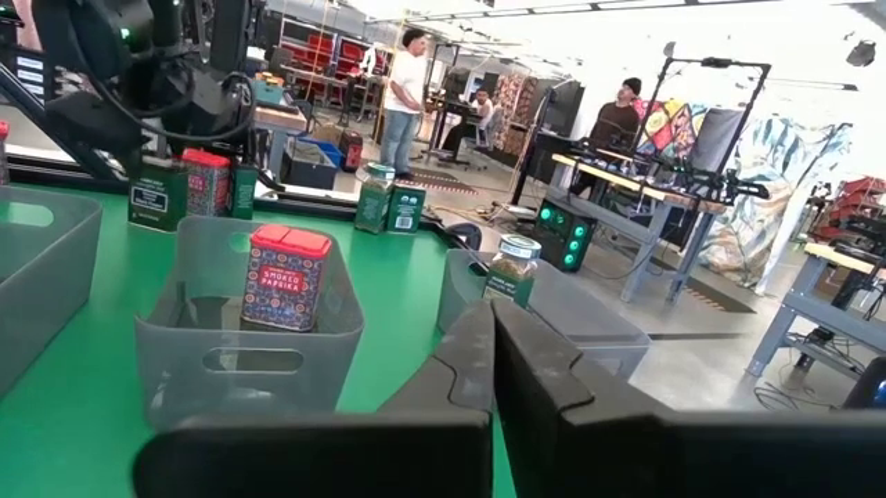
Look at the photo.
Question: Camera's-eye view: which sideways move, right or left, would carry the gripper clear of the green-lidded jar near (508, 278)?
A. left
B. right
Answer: A

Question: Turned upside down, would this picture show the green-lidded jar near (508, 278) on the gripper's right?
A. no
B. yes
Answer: A

